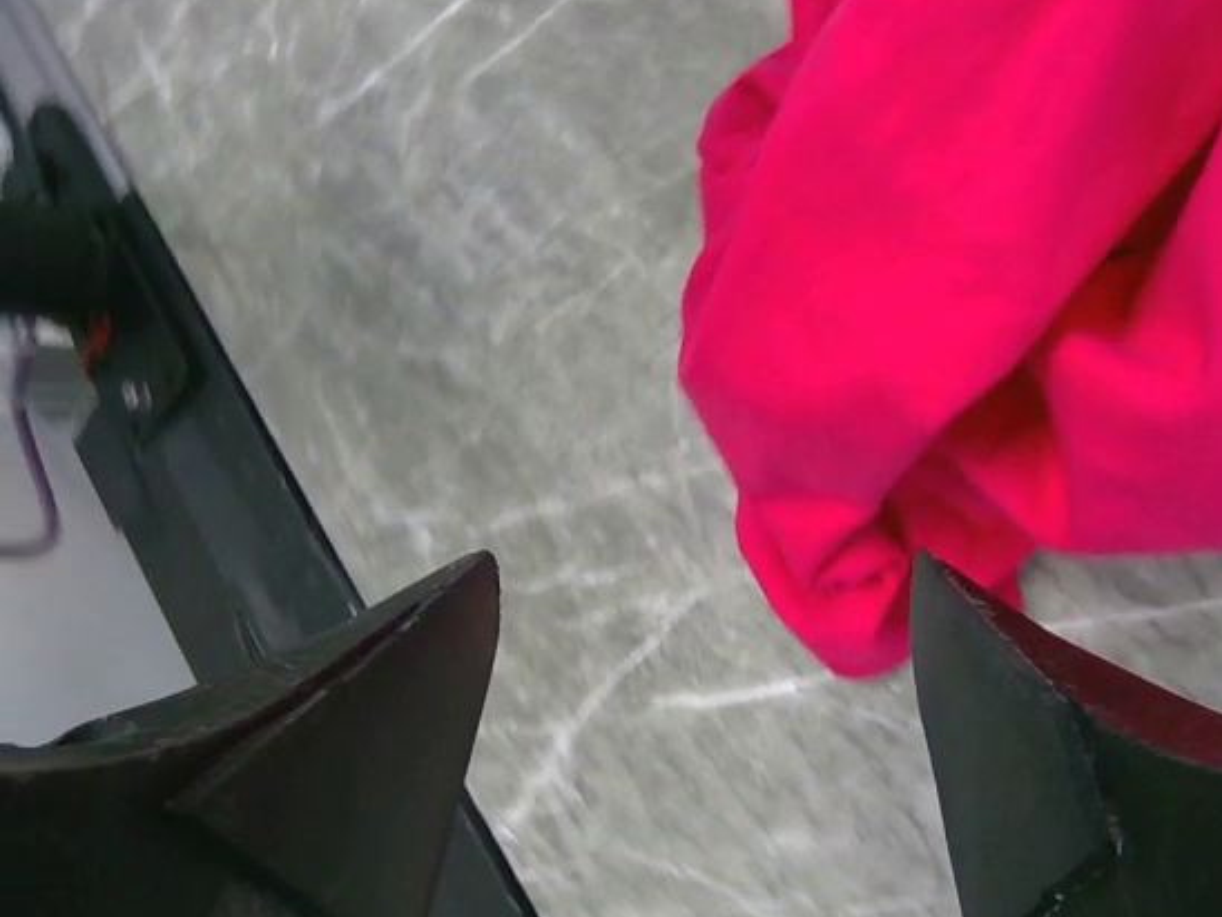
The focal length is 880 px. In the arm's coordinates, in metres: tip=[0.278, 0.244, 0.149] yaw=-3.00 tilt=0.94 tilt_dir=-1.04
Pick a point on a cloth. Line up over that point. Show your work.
Cloth: at (1062, 264)
Where the gripper would land: (905, 520)
Gap right in the picture ≈ 0.054 m
Gap up in the picture ≈ 0.054 m
Picture right, in the arm's axes = (cos(yaw), sin(yaw)) = (cos(-3.00), sin(-3.00)) = (-0.990, -0.141)
Picture up, in the arm's axes = (-sin(yaw), cos(yaw)) = (0.141, -0.990)
Move = gap right · picture right + gap up · picture up = 0.054 · (-0.990, -0.141) + 0.054 · (0.141, -0.990) = (-0.046, -0.061) m
Goal = tip + move = (0.278, 0.244) + (-0.046, -0.061) = (0.232, 0.183) m
Distance to move = √((-0.046)² + (-0.061)²) = 0.076 m
Lined up already (within 0.02 m)? 0.076 ≥ 0.02, so no
